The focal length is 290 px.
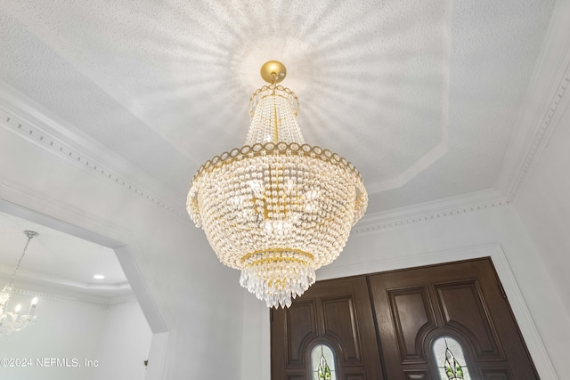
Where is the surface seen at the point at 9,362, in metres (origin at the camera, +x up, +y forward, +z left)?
(-2.11, 3.56, 3.36)

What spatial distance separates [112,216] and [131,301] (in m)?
3.56

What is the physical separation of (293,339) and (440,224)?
4.66ft

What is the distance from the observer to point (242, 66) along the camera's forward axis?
4.24 ft

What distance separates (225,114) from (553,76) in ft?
4.84

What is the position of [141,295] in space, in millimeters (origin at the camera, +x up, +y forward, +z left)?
(-616, 1713, 844)

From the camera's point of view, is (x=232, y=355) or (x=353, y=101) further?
(x=232, y=355)

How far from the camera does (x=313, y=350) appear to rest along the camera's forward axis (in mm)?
2156

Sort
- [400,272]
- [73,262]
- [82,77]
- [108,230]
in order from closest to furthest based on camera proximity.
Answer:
[82,77]
[108,230]
[400,272]
[73,262]

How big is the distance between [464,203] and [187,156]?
198cm

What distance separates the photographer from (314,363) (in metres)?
2.10

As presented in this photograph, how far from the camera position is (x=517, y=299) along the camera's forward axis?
5.88ft

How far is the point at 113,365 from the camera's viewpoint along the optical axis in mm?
4133

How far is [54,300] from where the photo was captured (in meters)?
4.16

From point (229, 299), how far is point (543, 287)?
6.94 ft

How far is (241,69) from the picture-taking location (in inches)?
51.5

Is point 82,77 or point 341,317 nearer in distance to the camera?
point 82,77

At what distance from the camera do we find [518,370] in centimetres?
165

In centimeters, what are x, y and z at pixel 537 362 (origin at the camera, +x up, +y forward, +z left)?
(-97, 163, -141)

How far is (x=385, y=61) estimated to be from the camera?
1.28 meters

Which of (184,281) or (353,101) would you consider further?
(184,281)

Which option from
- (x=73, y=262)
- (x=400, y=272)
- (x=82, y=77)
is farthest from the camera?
(x=73, y=262)

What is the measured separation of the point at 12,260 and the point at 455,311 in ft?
14.2
